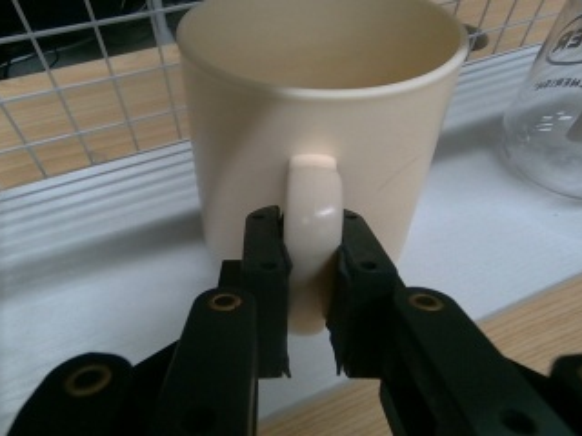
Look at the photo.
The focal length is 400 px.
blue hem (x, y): not in frame
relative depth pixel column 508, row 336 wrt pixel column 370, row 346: 9.2 cm
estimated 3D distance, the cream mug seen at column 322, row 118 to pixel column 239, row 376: 5.4 cm
